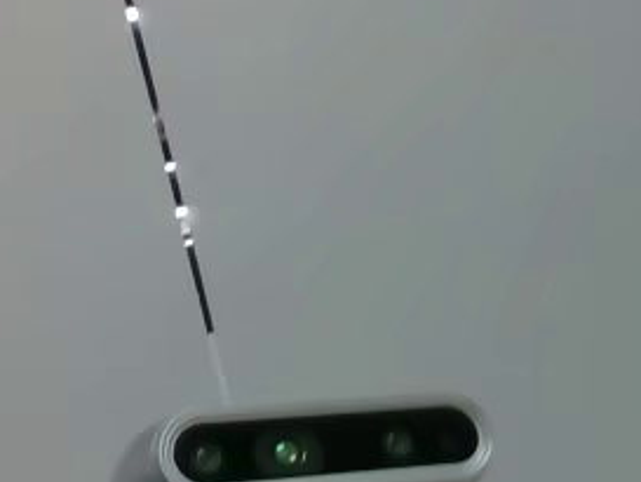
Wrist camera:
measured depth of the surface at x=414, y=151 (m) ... 0.875
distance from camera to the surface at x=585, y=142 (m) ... 0.884
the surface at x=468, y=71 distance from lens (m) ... 0.885
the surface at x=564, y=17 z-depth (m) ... 0.895
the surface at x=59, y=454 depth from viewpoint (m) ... 0.821
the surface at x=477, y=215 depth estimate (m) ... 0.872
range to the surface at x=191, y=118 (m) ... 0.865
